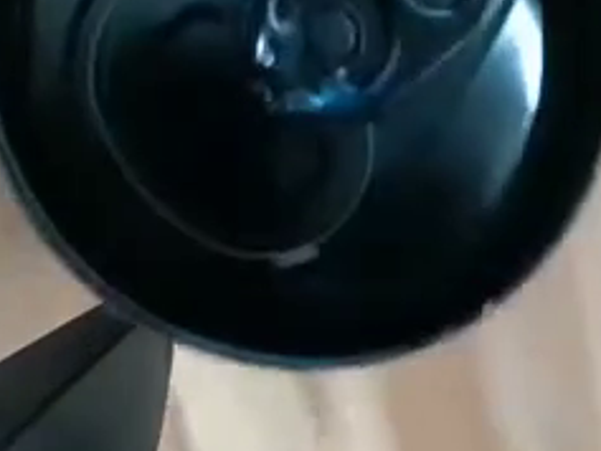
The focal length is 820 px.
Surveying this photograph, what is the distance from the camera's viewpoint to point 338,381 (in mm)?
237

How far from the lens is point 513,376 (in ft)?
0.82

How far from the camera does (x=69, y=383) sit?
0.249 ft

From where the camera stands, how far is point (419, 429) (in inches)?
9.63

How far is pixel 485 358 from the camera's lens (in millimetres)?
247

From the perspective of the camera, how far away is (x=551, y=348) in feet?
0.83

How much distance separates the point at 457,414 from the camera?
24.7 cm

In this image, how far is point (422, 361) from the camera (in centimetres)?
24.2
